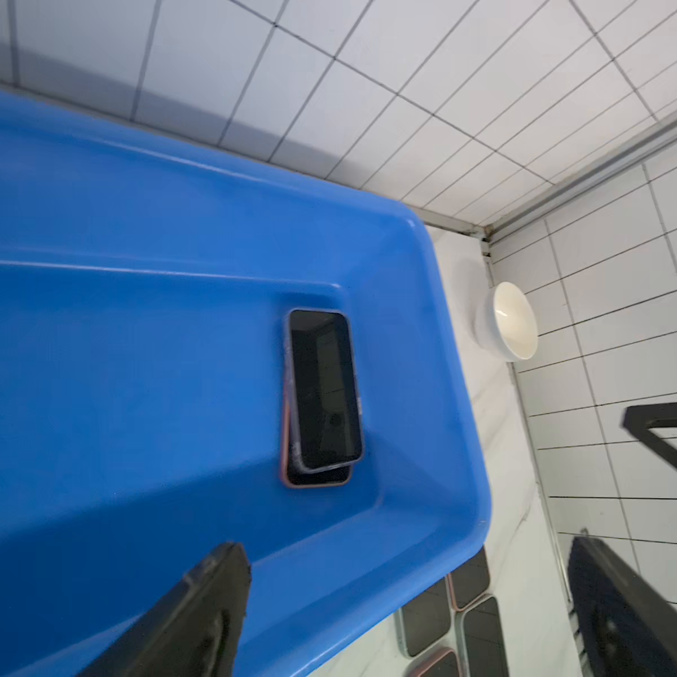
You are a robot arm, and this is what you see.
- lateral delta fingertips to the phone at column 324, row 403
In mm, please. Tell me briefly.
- About 67 millimetres to the left.
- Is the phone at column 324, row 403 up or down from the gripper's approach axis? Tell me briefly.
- It's down.
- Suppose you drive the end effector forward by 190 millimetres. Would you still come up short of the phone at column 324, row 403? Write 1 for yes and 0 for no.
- 1
